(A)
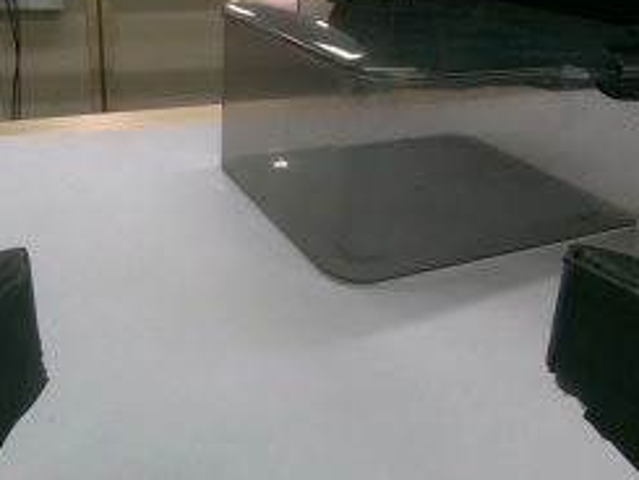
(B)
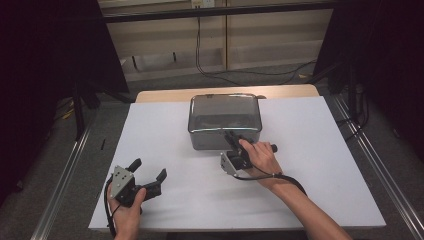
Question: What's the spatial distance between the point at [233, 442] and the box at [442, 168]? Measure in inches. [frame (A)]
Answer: 6 inches

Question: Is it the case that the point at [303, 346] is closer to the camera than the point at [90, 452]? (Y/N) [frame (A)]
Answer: N

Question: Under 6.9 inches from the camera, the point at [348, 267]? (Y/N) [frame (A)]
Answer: N

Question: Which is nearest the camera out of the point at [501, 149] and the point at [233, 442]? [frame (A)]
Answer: the point at [233, 442]

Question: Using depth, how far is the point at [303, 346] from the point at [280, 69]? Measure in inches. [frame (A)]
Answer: 5 inches

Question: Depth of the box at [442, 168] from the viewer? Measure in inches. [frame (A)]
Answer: 10 inches

